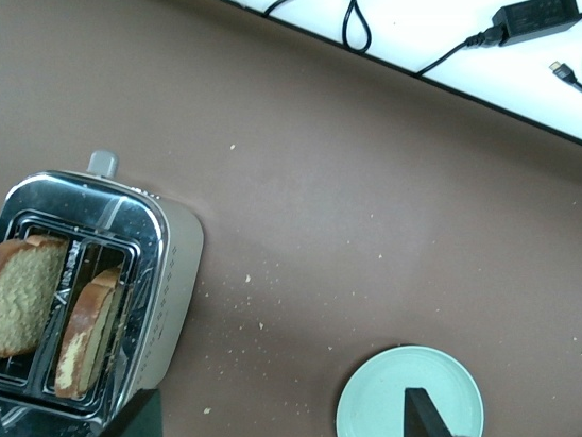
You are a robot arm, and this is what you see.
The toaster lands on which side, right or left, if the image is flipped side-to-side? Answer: right
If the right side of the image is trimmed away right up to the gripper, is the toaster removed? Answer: no
